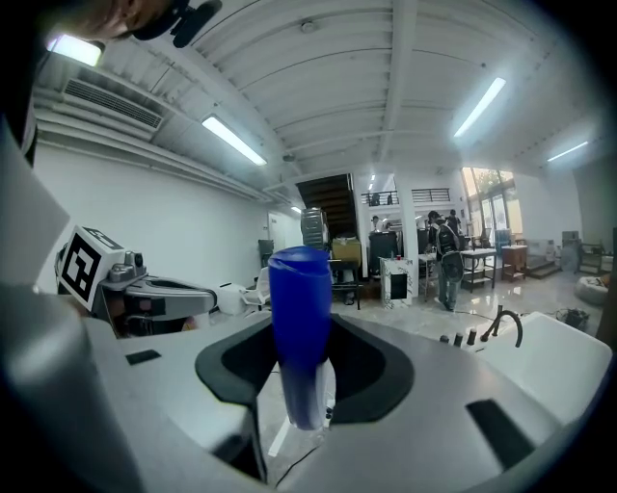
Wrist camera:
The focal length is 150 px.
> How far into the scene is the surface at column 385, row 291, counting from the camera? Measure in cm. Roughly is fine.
213 cm
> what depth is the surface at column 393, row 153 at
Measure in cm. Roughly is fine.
241 cm
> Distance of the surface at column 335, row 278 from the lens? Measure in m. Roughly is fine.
2.87 m
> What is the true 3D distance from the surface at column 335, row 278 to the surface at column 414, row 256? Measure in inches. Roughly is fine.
62 in
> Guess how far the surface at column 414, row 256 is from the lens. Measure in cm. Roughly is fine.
232 cm
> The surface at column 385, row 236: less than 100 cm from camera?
no
